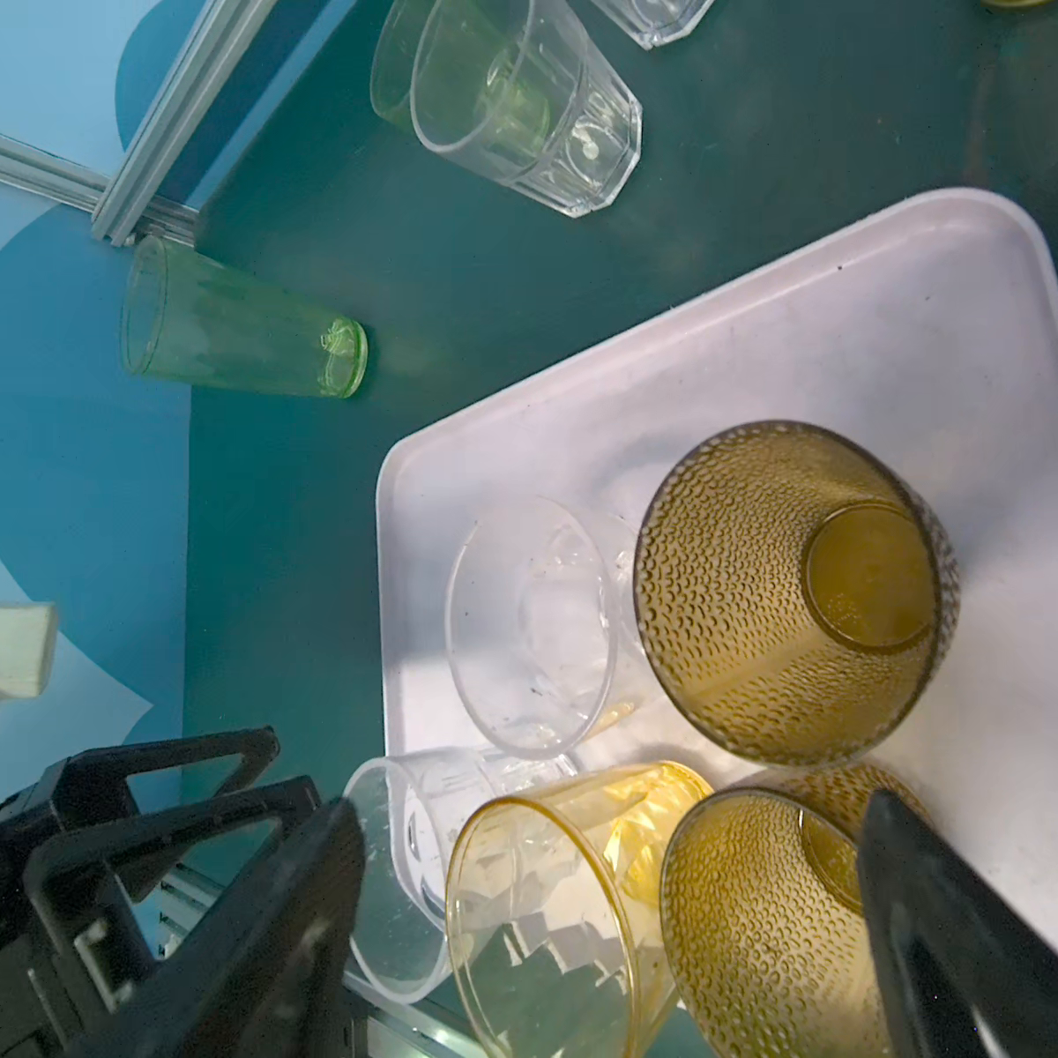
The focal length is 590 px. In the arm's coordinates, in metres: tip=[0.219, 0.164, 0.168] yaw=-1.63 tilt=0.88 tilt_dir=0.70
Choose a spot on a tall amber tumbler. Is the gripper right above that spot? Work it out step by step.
Tall amber tumbler: at (795, 567)
Going straight down, the gripper lands at: (750, 762)
Offset right in the image ≈ -0.018 m (measured parallel to the ground, though from here the point appears right of the landing spot)
Offset up in the image ≈ 0.046 m
Image right, in the arm's axes = (cos(yaw), sin(yaw)) = (cos(-1.63), sin(-1.63)) = (-0.059, -0.998)
Image up, in the arm's axes = (-sin(yaw), cos(yaw)) = (0.998, -0.059)
Move = offset right × image right + offset up × image up = -0.018 × (-0.059, -0.998) + 0.046 × (0.998, -0.059) = (0.047, 0.015) m
New position = tip + move = (0.219, 0.164) + (0.047, 0.015) = (0.266, 0.179) m
Length of the move = √(0.047² + 0.015²) = 0.049 m
Lined up (within 0.02 m)? 0.049 ≥ 0.02, so no
